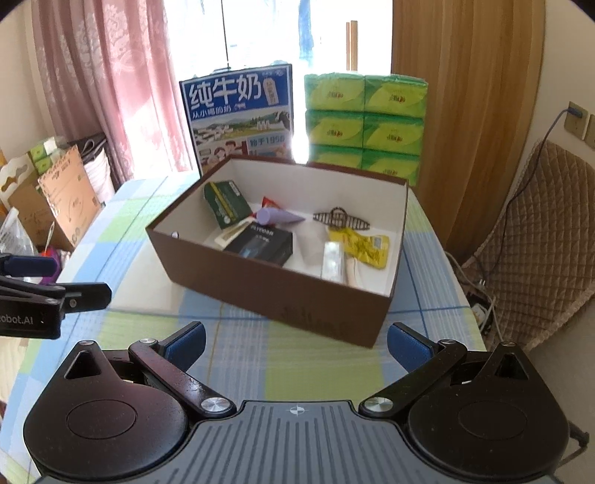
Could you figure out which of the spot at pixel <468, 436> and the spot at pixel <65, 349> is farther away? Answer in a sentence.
Of the spot at pixel <468, 436> and the spot at pixel <65, 349>, the one sitting further away is the spot at pixel <65, 349>.

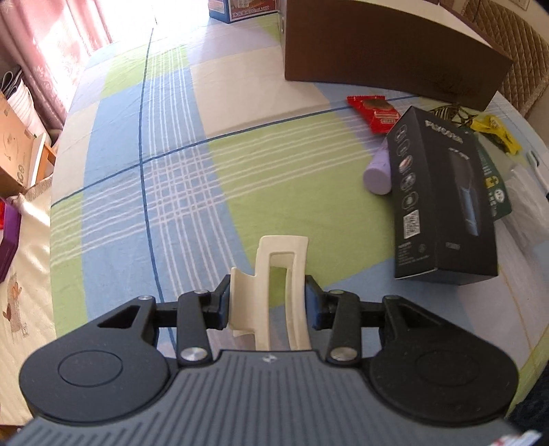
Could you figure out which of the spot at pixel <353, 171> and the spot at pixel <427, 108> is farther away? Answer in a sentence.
Of the spot at pixel <353, 171> and the spot at pixel <427, 108>, the one sitting further away is the spot at pixel <427, 108>.

